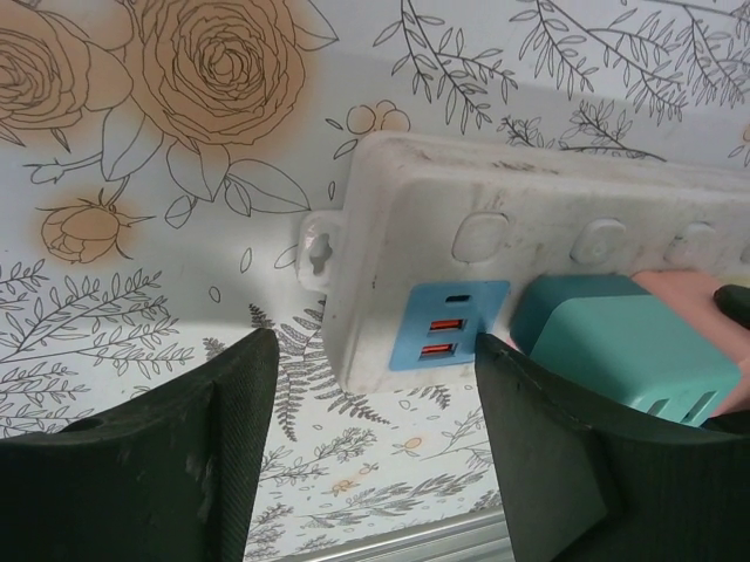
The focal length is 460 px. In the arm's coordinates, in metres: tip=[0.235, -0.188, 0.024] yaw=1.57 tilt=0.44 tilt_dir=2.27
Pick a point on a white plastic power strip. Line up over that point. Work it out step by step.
White plastic power strip: pixel (441, 210)
Spot straight below the gripper: (374, 339)
Offset right in the image ~ 0.014 m
Offset up in the image ~ 0.049 m
Image right, in the arm's axes = (cos(yaw), sin(yaw)) = (cos(1.57), sin(1.57)) = (0.001, 1.000)
Image up, in the arm's axes = (-sin(yaw), cos(yaw)) = (-1.000, 0.001)
Move = offset right * image right + offset up * image up = 0.014 * (0.001, 1.000) + 0.049 * (-1.000, 0.001) = (-0.049, 0.014) m
Goal = tip + move = (0.235, -0.188) + (-0.049, 0.014) = (0.186, -0.174) m
Distance to move = sqrt((-0.049)**2 + 0.014**2) = 0.051 m
Lined up to begin with (within 0.02 m)? 0.051 >= 0.02, so no
